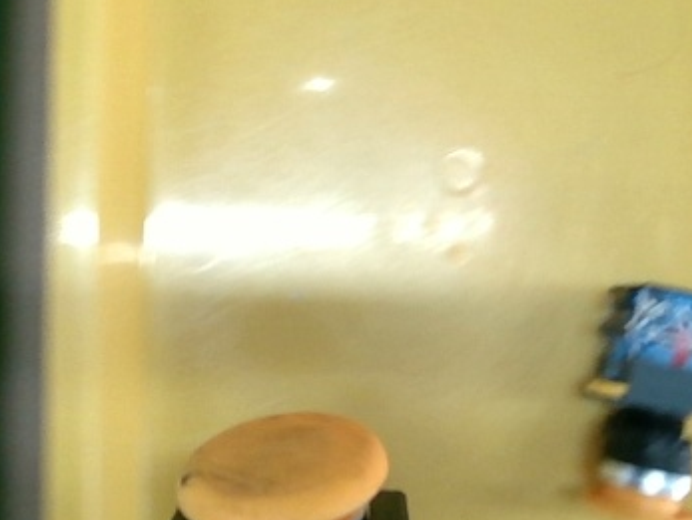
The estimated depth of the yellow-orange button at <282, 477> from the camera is 13.9 centimetres.
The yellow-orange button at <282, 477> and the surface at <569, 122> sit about 18.6 centimetres from each other.
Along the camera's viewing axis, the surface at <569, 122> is 27.5 centimetres out.
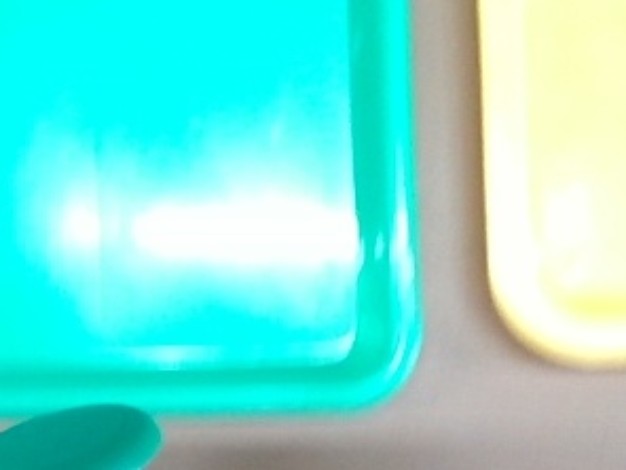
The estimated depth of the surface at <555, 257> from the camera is 34.1 centimetres.
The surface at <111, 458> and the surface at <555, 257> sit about 24.5 centimetres from each other.
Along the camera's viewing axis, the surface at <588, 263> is 34.2 centimetres out.
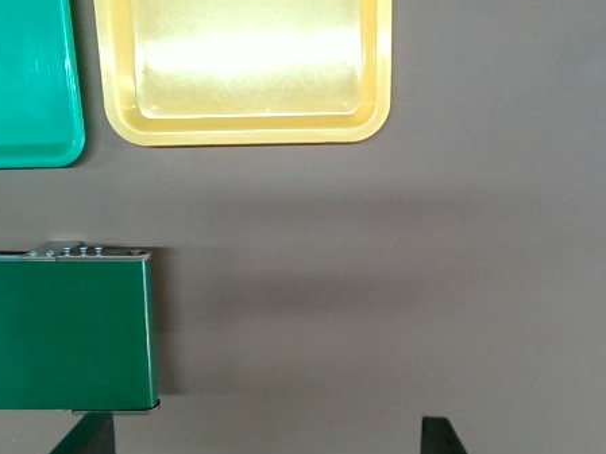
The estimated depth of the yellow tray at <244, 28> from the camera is 49.9 centimetres.
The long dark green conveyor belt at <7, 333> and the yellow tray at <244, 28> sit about 36.2 centimetres from each other.
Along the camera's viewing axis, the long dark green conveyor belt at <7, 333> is 48.3 centimetres out.
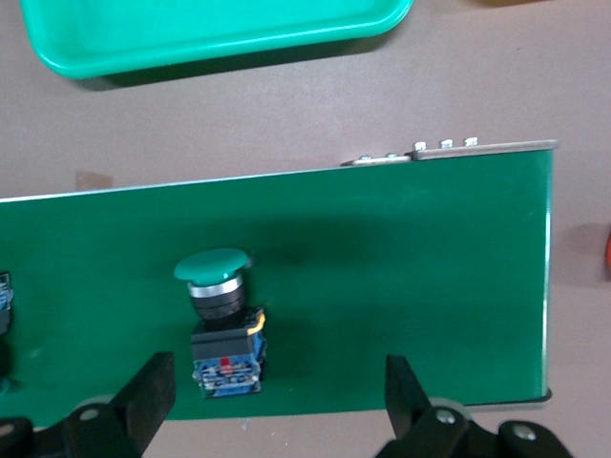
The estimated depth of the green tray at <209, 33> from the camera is 25.7 centimetres.
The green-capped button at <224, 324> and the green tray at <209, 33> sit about 20.0 centimetres from each other.
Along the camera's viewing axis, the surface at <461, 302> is 21.5 centimetres out.
